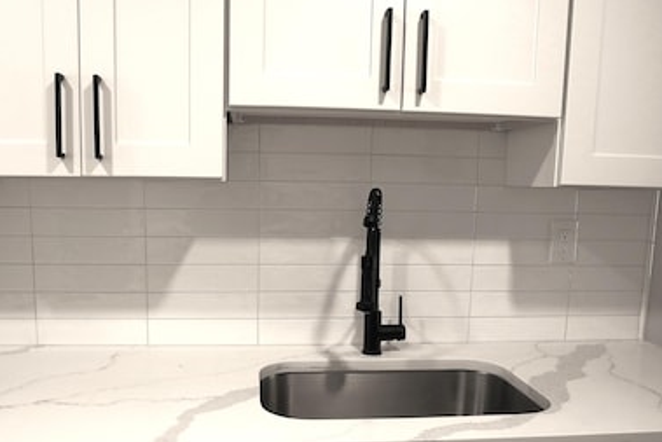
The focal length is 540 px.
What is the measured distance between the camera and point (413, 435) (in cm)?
98

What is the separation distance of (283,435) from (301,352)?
0.55 metres

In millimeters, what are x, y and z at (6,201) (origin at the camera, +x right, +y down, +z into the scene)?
(-886, -50, 1425)

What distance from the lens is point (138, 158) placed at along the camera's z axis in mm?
1172

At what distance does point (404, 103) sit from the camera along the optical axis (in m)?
1.24

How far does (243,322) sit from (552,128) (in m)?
0.96

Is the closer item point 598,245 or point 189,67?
point 189,67

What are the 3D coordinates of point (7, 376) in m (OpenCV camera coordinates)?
(-0.77, 0.37, 1.21)

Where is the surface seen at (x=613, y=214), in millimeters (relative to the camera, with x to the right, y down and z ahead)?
(854, -14, 1688)

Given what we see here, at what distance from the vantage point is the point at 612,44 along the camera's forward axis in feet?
4.32

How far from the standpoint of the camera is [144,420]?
1001 mm

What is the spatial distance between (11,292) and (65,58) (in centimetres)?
70

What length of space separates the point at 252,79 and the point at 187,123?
17cm

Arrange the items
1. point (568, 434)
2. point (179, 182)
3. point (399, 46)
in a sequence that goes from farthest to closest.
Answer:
1. point (179, 182)
2. point (399, 46)
3. point (568, 434)

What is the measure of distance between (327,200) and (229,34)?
537mm

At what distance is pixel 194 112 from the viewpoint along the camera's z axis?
3.87ft

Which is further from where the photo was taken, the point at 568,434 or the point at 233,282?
the point at 233,282

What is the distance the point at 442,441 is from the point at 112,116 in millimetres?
949

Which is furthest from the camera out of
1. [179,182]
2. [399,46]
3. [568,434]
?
[179,182]

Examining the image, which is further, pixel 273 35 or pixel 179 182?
pixel 179 182

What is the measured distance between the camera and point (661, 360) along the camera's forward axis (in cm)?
152

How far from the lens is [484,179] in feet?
5.29

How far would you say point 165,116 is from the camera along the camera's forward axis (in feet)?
3.86
